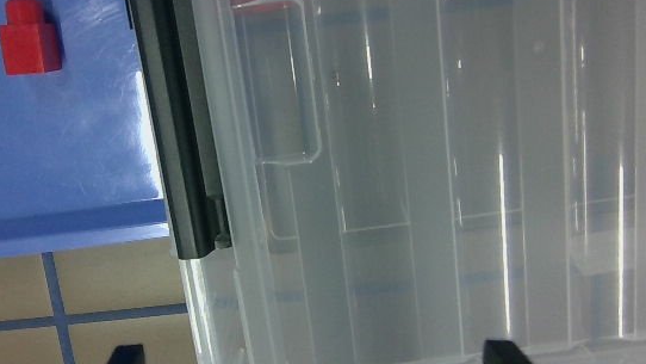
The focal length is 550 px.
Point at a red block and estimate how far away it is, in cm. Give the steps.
Position in the image: (28, 37)
Edge pixels: (1, 40), (54, 30)
Size in the image = sqrt((54 - 1)**2 + (40 - 30)**2) = 54 px
Physical size ~ 3.9 cm
Depth = focal length * physical size / size in the image = 550 * 3.9 / 54 = 39.7 cm
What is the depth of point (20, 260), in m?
0.481
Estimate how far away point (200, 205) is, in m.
0.288
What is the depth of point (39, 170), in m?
0.462
